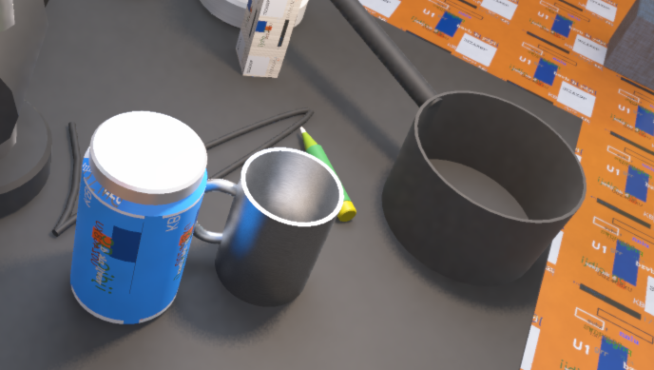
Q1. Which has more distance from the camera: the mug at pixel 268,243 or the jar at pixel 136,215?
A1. mug

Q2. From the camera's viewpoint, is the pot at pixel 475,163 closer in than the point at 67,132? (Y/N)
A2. N

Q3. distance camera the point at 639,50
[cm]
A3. 261.0

